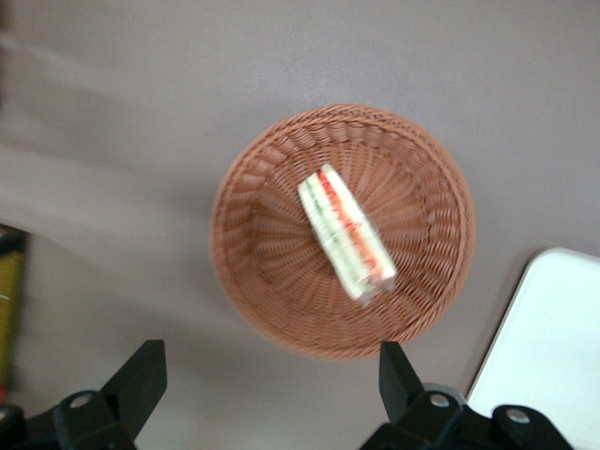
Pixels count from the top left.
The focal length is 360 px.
What depth does the camera see the surface at (499,182) at? Tell me briefly. Answer: Somewhere near 43.9 cm.
What depth does the camera see the surface at (69,318) at? Tell me briefly. Answer: Somewhere near 49.6 cm.
What depth does the camera see the surface at (277,397) at? Tell me briefly. Answer: Somewhere near 51.6 cm.
What depth does the camera see the surface at (485,427) at? Tell me briefly. Answer: Somewhere near 9.9 cm.
